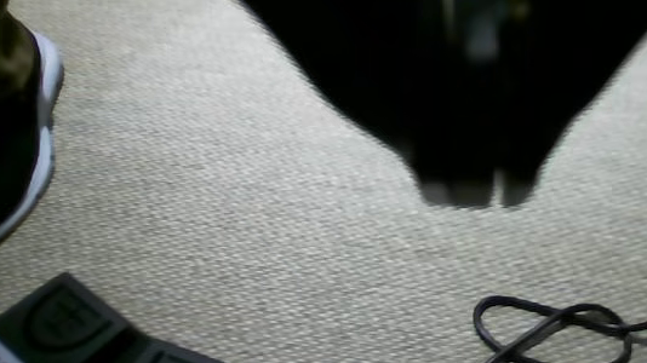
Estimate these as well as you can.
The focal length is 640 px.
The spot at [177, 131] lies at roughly 79 cm from the camera.
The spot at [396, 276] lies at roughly 64 cm from the camera.
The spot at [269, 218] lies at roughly 70 cm from the camera.
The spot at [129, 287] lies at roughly 68 cm from the camera.
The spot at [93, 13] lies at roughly 94 cm from the camera.
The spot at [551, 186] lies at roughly 67 cm from the camera.
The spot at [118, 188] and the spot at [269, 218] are 17 cm apart.
